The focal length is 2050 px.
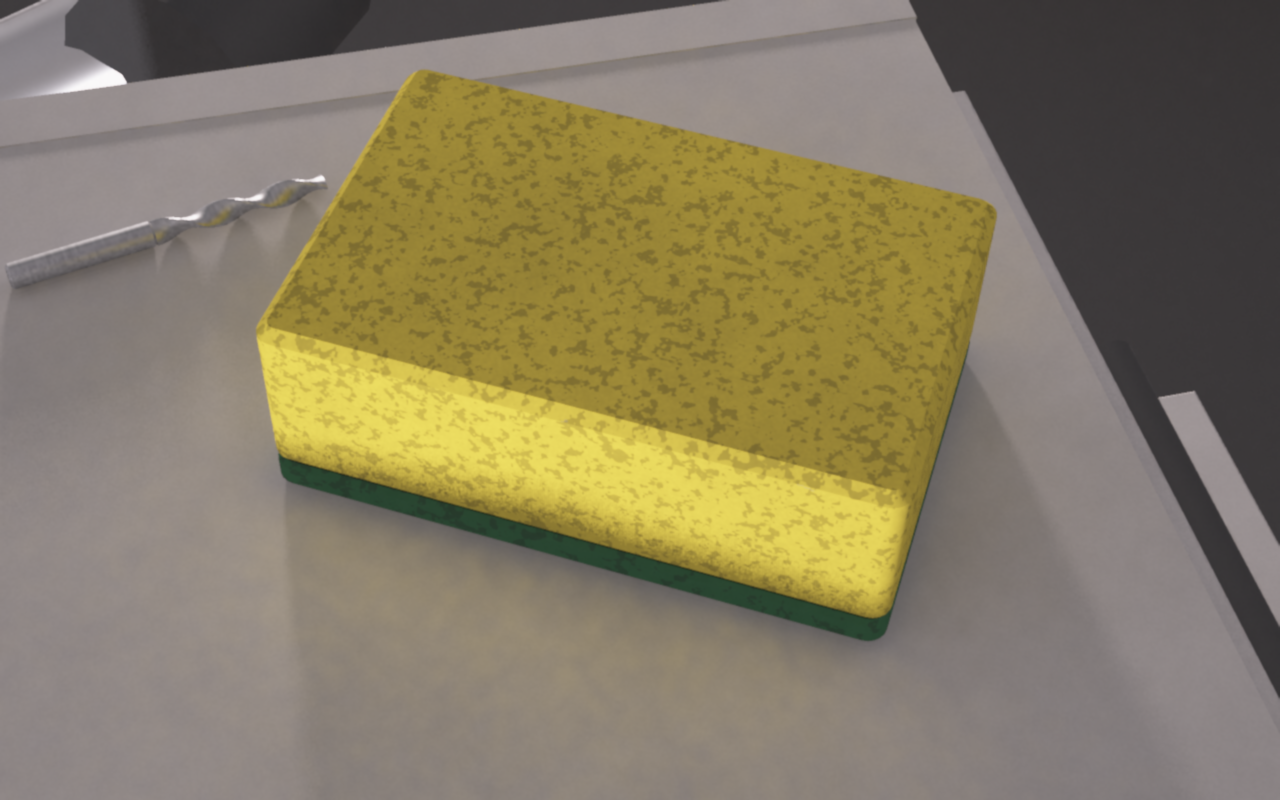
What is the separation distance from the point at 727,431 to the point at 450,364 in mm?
47

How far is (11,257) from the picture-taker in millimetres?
403

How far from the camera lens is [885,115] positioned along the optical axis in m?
0.43

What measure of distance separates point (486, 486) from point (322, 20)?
0.888ft

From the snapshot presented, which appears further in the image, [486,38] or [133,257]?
[486,38]

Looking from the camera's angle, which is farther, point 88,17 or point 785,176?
point 88,17

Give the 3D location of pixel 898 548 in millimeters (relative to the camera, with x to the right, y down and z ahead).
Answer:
(41, 24, 329)

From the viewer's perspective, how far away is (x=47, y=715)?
336 mm

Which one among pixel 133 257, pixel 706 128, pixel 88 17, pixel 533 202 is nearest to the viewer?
pixel 533 202

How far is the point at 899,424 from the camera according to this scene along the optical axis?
1.076ft

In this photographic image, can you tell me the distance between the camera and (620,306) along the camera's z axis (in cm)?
34.3

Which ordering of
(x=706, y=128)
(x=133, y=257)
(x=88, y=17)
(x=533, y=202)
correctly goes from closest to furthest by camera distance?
(x=533, y=202), (x=133, y=257), (x=706, y=128), (x=88, y=17)

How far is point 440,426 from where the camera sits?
34.0 cm

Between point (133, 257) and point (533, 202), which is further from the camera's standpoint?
point (133, 257)

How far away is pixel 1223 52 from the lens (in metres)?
2.35

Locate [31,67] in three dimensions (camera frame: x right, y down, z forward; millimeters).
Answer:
(-171, -93, 577)

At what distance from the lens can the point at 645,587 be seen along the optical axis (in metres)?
0.35

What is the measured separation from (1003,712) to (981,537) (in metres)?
0.04

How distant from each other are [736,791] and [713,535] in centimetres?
4.2

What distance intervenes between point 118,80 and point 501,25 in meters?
1.81

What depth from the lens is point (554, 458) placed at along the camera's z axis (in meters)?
0.34

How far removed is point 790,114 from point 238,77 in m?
0.12

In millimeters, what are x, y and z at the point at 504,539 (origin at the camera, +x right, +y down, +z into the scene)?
(-24, 24, 359)
